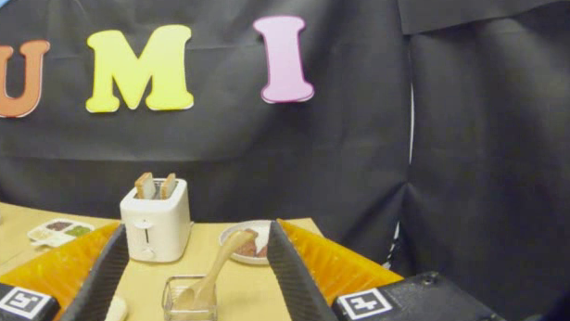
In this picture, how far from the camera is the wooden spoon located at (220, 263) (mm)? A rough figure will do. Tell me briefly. 412 mm from the camera.
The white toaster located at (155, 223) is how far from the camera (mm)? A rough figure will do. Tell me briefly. Depth: 558 mm.
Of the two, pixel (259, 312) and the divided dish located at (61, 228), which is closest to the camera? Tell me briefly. That's pixel (259, 312).
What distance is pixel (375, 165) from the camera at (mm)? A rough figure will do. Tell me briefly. That's 1030 mm.
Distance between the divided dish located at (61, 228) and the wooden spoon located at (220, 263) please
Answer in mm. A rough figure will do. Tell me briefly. The distance is about 539 mm.
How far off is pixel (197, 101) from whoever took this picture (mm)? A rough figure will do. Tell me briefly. Roughly 867 mm from the viewpoint.
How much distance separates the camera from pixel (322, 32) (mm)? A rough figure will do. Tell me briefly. It's roughly 892 mm from the lens.
